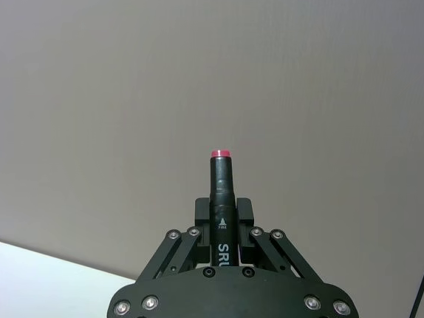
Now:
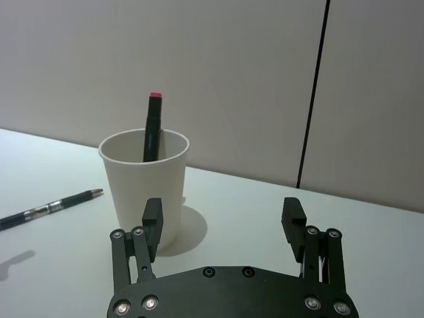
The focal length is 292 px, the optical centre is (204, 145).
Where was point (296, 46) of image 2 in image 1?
[420, 169]
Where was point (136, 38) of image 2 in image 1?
[164, 135]
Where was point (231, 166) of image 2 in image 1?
hidden
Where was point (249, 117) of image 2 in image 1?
[332, 254]
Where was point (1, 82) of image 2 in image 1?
out of view
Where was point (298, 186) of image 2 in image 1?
out of view
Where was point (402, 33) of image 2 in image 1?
out of view
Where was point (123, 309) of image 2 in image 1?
on the gripper
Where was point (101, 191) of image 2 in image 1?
out of view
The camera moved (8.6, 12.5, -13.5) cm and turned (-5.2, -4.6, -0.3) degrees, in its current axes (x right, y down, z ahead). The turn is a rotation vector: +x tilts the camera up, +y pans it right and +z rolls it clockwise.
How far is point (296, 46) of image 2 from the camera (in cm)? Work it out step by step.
Same point in image 1: (420, 169)
Lens distortion: small
With the camera's turn undone = (420, 169) rotated by (5.2, 4.6, 0.3) degrees = (458, 144)
Disparity in x = 458 - 296 = 162 px
Pixels from centre = 458 - 204 = 254 px
Depth = (focal length × move right - pixels from centre × move ahead) / disparity = (292 × 8.6 - 254 × (-13.5)) / 162 = (2511.2 - (-3429)) / 162 = 5940.2 / 162 = 36.7 cm
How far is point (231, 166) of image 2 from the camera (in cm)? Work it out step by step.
Same point in image 1: hidden, so can't triangulate
Estimated depth ≈ 46.5 cm
